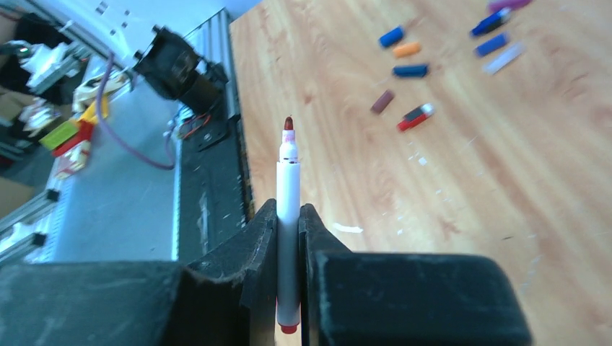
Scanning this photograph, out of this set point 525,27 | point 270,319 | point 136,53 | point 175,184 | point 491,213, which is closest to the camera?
point 270,319

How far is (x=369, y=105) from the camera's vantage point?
39.3 cm

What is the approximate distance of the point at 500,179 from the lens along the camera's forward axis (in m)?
0.281

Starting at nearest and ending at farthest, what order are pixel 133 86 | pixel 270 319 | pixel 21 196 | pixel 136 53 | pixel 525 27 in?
pixel 270 319
pixel 525 27
pixel 136 53
pixel 133 86
pixel 21 196

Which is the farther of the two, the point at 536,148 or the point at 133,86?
the point at 133,86

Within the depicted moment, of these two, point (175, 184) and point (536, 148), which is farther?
point (175, 184)

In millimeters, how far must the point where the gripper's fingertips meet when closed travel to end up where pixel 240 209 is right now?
285

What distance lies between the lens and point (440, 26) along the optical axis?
394 mm

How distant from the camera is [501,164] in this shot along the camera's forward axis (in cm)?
28.6

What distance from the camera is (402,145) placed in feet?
1.135

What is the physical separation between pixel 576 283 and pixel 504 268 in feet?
0.145

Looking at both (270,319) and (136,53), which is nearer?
(270,319)

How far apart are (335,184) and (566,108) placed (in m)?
0.233

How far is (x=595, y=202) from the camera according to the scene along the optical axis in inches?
9.49

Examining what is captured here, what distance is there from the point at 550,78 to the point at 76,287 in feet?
1.281

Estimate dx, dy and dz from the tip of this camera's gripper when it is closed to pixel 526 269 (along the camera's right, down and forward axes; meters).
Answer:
(0.184, 0.061, 0.094)

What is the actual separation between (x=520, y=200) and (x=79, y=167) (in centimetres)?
84.7

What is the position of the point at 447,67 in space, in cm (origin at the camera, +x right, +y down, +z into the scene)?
(17.0, -12.2, 36.1)

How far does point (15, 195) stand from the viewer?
2.930 metres

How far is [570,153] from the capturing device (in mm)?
264

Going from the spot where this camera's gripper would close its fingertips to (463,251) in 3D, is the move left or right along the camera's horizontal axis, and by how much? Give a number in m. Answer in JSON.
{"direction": "right", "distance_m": 0.148}

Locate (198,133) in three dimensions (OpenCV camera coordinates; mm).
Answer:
(-181, -65, 538)

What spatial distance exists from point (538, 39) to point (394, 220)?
0.245 metres

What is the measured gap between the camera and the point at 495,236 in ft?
0.866

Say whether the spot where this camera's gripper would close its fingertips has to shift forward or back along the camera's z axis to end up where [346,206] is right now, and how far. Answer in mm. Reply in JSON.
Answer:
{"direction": "forward", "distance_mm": 198}

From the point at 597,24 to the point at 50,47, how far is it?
1.605 meters

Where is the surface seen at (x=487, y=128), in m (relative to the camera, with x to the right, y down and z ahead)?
(0.185, -0.043, 0.307)
